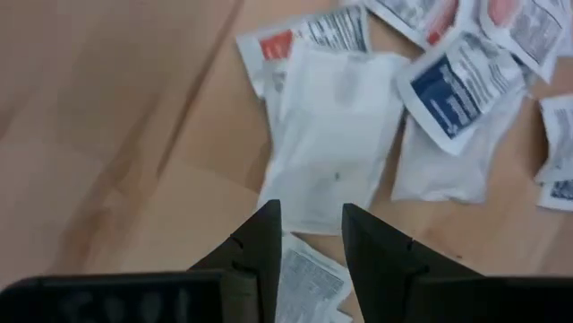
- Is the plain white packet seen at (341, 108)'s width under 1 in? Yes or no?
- no
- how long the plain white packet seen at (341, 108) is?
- 3.4 in
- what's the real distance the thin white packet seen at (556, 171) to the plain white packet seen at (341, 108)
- 5.9 in
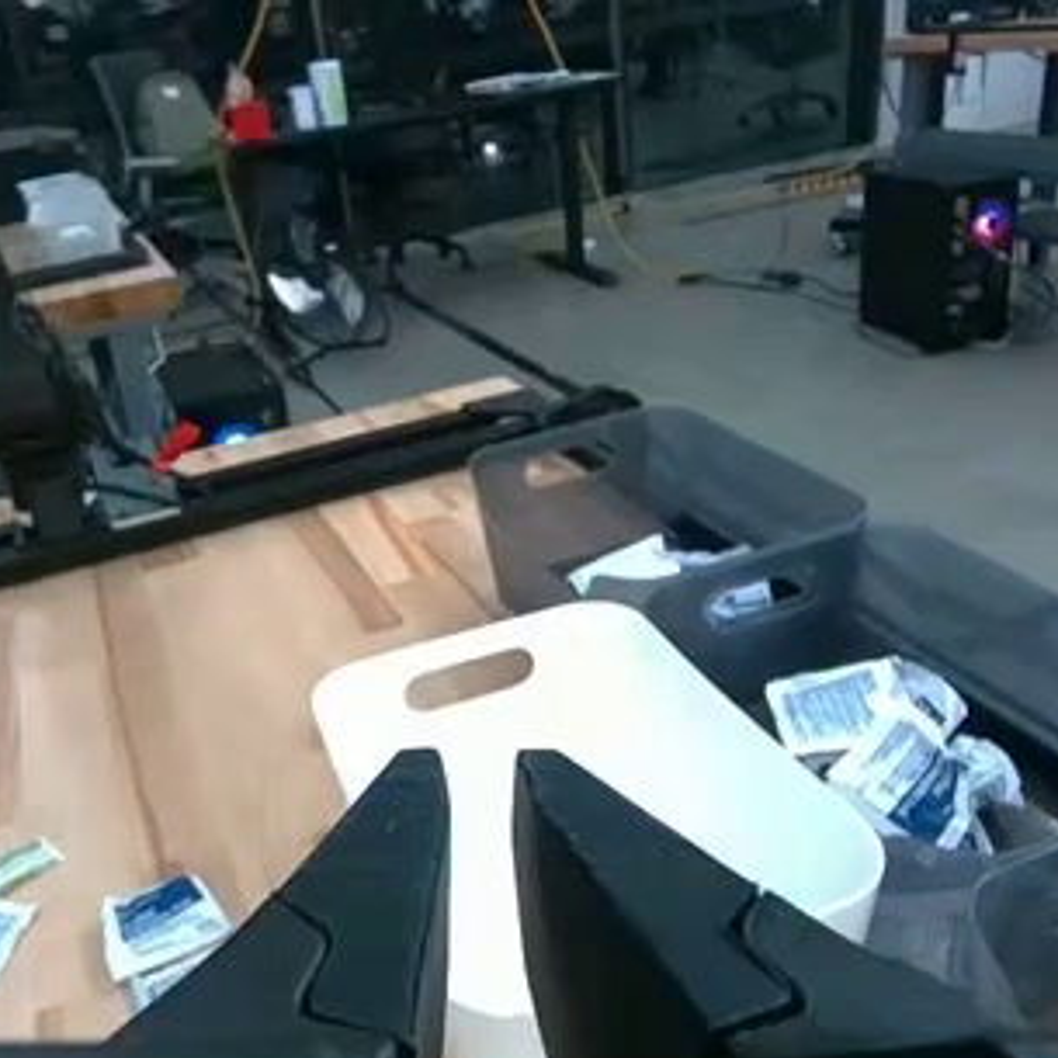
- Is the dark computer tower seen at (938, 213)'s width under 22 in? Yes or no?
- yes
